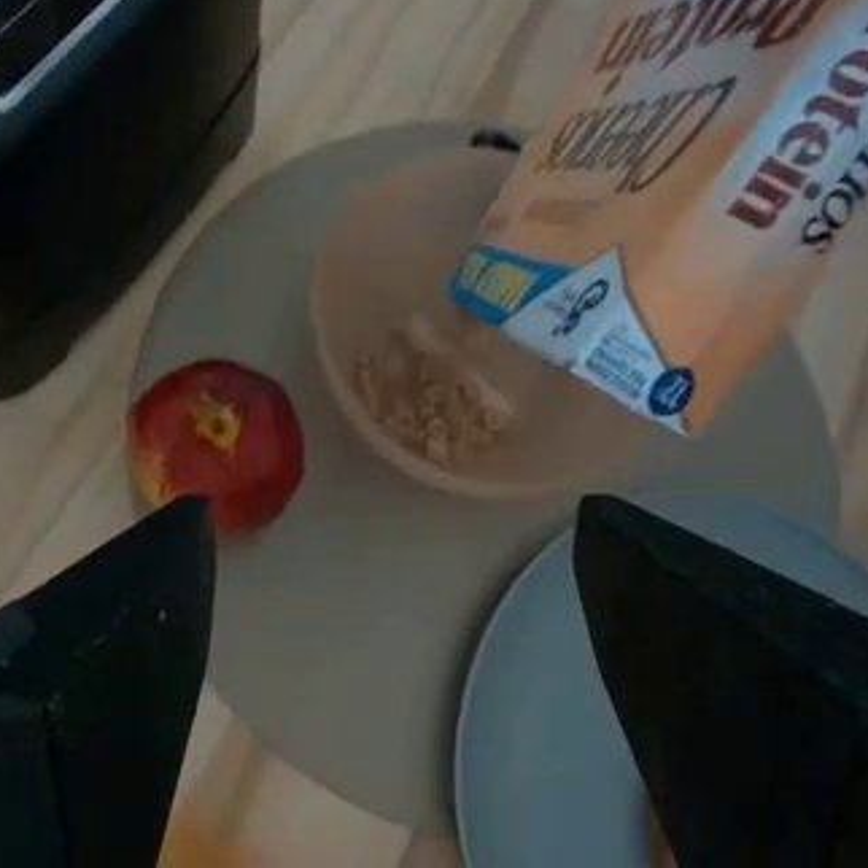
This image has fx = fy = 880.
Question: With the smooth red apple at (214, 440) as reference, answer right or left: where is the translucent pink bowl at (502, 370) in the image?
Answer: right

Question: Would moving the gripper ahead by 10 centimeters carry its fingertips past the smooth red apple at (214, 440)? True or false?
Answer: false

